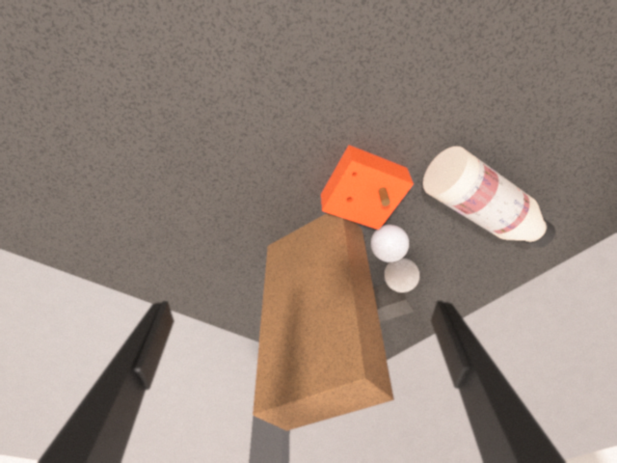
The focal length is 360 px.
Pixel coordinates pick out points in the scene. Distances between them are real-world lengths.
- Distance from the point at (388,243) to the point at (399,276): 5.7 cm
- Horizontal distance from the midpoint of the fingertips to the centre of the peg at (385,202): 12.5 cm
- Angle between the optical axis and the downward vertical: 43°
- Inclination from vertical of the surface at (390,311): 89°
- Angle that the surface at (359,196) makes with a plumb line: 90°
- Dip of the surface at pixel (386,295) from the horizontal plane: 90°
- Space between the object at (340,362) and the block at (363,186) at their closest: 0.4 cm
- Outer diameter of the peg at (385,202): 0.8 cm
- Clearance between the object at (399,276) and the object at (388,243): 1.7 cm
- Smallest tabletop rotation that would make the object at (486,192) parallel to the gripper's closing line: 33°
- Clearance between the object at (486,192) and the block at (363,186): 1.5 cm
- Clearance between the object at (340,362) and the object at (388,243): 0.8 cm
